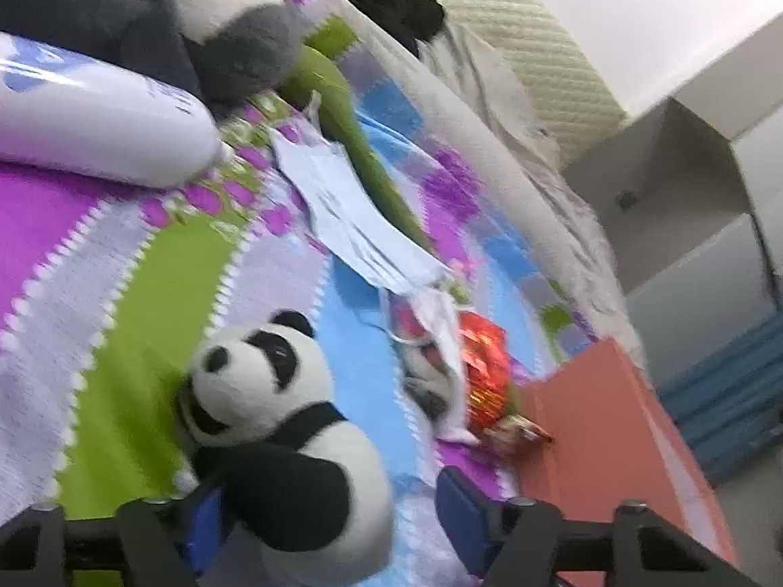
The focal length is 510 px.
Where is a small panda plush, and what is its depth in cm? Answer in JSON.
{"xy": [301, 476], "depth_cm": 14.6}
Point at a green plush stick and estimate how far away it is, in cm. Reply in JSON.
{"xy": [313, 74], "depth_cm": 45.9}
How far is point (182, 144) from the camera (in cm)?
25.0
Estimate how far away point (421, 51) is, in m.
0.89
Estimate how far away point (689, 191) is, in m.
1.80
